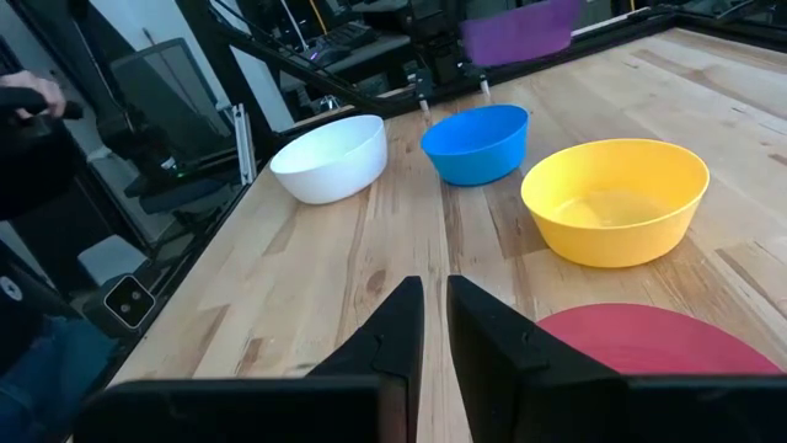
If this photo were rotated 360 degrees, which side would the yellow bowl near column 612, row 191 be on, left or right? Right
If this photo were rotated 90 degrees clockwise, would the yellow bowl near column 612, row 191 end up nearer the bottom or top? Bottom
